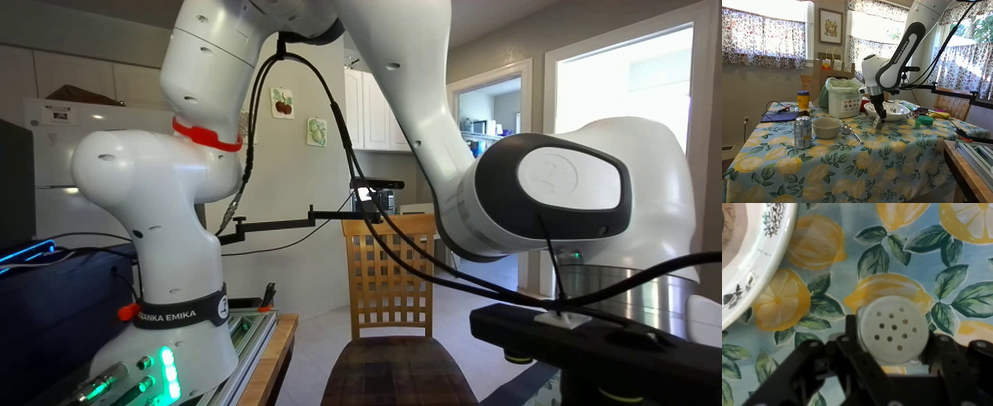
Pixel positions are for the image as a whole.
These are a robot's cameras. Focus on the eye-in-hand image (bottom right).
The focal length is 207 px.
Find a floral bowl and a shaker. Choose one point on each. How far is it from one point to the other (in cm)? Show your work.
Floral bowl: pixel (762, 269), depth ~ 18.5 cm
Shaker: pixel (894, 333), depth ~ 13.6 cm
Difference across the image ~ 11.8 cm
Depth difference = 18.5 - 13.6 = 4.9 cm
Straight-line distance = sqrt(difference across the image**2 + depth difference**2) = sqrt(11.8**2 + 4.9**2) = 12.8 cm
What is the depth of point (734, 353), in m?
0.257
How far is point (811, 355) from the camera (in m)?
0.108
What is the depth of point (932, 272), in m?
0.219
